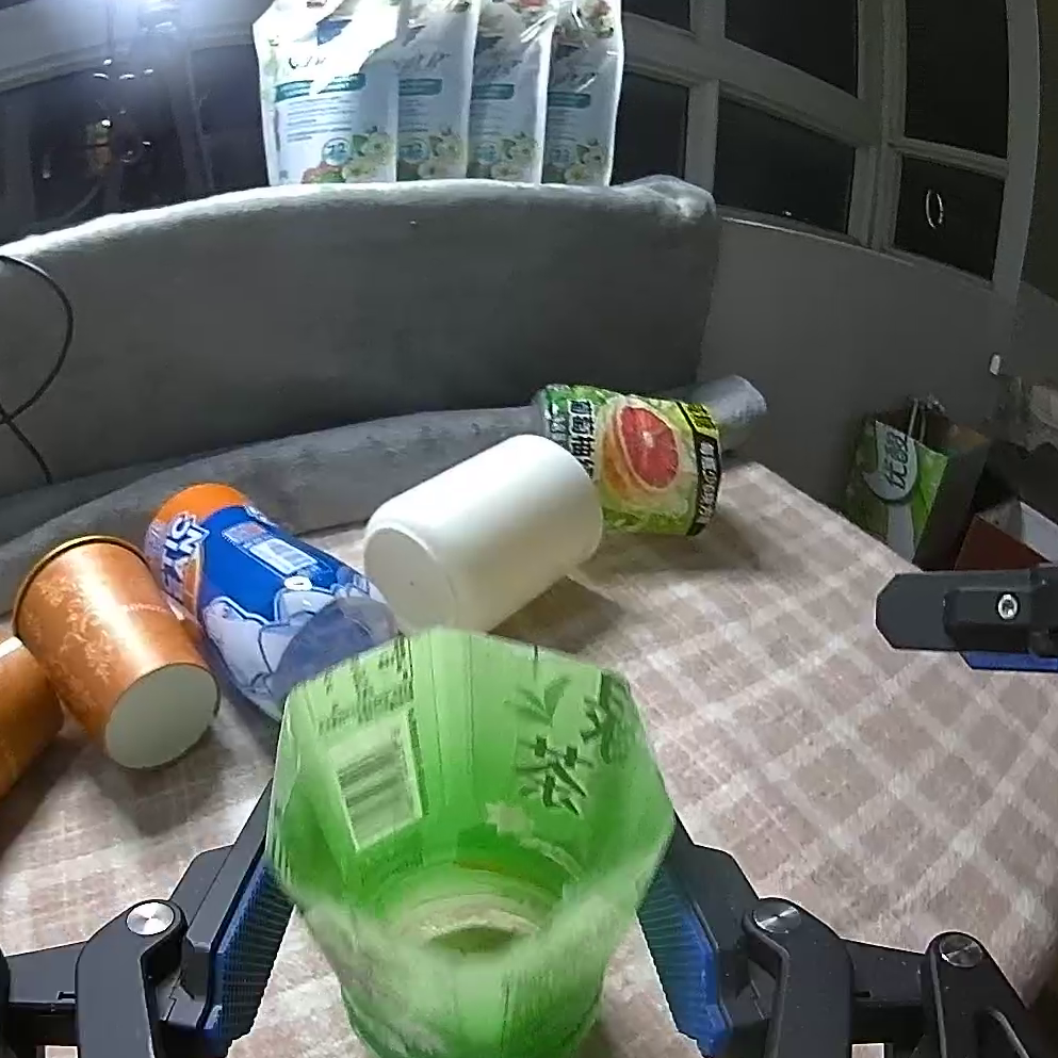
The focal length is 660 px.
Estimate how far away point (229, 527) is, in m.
0.259
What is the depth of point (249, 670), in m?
0.221
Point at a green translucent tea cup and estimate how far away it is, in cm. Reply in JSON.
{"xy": [468, 873], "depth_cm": 13.8}
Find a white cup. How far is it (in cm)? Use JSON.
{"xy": [489, 553], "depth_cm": 25.9}
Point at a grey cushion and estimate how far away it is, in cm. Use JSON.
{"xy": [265, 340], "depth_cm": 34.0}
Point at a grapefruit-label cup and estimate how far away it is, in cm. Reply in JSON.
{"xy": [638, 457], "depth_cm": 31.8}
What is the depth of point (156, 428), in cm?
33.9
